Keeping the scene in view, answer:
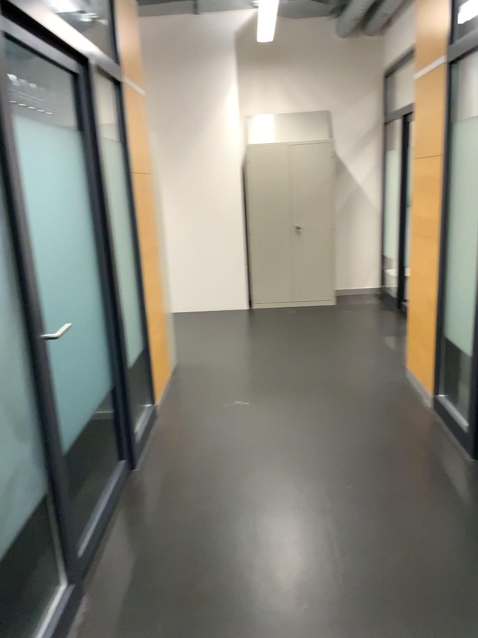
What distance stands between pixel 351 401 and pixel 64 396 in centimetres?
208

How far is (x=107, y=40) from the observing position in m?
2.90

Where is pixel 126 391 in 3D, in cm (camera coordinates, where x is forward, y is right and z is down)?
(277, -58, 41)

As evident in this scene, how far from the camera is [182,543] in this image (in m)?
2.25

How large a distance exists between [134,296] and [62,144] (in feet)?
3.37

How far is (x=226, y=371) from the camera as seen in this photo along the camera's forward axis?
4.23 meters

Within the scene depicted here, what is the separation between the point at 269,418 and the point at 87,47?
231 centimetres

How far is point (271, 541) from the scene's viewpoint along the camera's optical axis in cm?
224

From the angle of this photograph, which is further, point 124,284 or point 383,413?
point 383,413

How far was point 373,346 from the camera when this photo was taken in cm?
470

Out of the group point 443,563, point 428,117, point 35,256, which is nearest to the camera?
point 35,256

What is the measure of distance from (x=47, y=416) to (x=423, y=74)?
265 cm

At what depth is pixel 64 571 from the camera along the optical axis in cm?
188

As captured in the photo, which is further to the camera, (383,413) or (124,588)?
(383,413)

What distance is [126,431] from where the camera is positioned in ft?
9.09

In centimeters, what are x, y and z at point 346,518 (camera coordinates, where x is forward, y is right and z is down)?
(236, 48, 92)

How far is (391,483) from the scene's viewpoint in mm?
2611

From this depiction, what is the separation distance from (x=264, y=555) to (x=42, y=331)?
1263mm

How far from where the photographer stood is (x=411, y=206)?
10.9 ft

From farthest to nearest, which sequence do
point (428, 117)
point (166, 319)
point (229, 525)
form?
point (166, 319) > point (428, 117) > point (229, 525)

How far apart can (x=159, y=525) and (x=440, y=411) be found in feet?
6.12

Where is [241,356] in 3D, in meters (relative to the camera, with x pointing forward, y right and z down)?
(4.55, 0.03, 0.38)

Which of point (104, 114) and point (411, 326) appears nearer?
point (104, 114)
